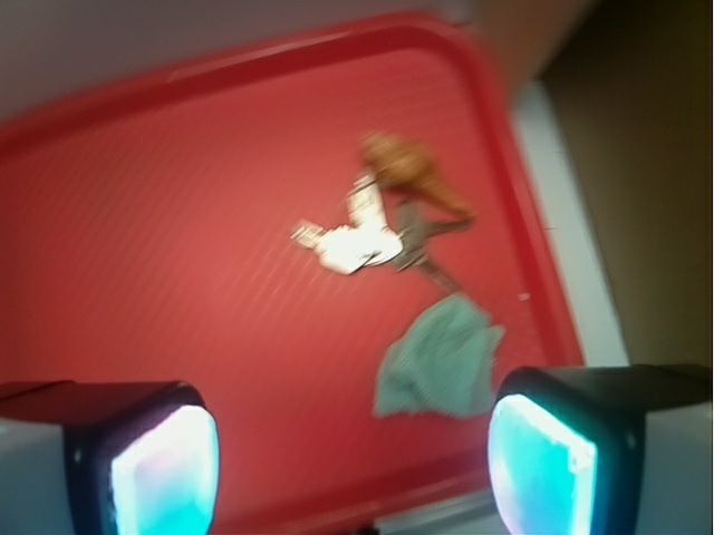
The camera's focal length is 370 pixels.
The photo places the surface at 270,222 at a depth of 9.4 in.
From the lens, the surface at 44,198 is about 9.4 in away.
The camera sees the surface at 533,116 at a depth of 10.1 in.
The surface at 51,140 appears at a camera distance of 9.6 in.
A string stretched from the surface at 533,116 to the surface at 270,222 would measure 7.9 in.
